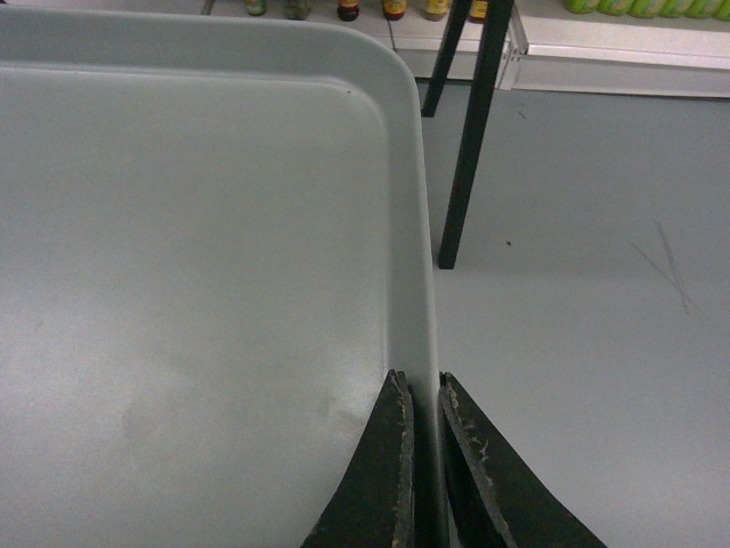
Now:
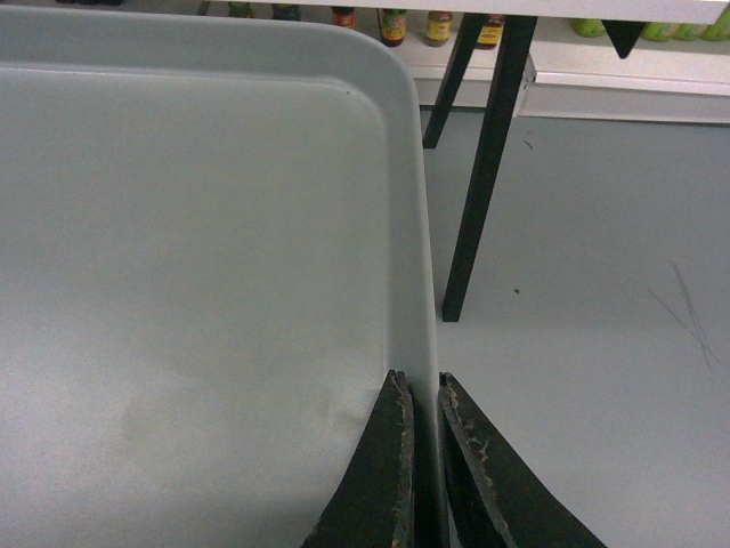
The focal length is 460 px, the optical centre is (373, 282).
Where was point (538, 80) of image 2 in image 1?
[531, 52]
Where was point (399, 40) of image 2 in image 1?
[400, 14]
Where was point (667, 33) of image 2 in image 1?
[653, 10]
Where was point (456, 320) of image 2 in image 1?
[451, 267]
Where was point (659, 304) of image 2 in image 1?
[642, 257]
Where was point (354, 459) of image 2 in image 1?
on the gripper
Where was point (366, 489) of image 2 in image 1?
on the gripper
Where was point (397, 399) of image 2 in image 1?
on the gripper
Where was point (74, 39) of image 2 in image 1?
out of view
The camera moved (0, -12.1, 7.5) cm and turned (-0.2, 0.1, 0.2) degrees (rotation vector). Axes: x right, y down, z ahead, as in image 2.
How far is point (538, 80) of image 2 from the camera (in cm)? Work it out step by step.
Same point in image 1: (531, 52)
Lens distortion: small
Corrected for the turn = (531, 52) rotated by (0.2, -0.1, -0.2) degrees = (530, 50)
Disparity in y = 50 - 80 = -30 px
Pixels from centre = 50 - 282 = -232 px
Depth = (focal length * move down - pixels from centre * move ahead) / disparity = (460 * (-12.1) - (-232) * 7.5) / (-30) = (-5566 - (-1740)) / (-30) = -3826 / (-30) = 127.5 cm
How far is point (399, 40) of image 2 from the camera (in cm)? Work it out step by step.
Same point in image 1: (400, 14)
Lens distortion: small
Corrected for the turn = (400, 14) rotated by (0.2, -0.1, -0.2) degrees = (398, 12)
Disparity in y = 12 - 40 = -28 px
Pixels from centre = 12 - 282 = -270 px
Depth = (focal length * move down - pixels from centre * move ahead) / disparity = (460 * (-12.1) - (-270) * 7.5) / (-28) = (-5566 - (-2025)) / (-28) = -3541 / (-28) = 126.5 cm
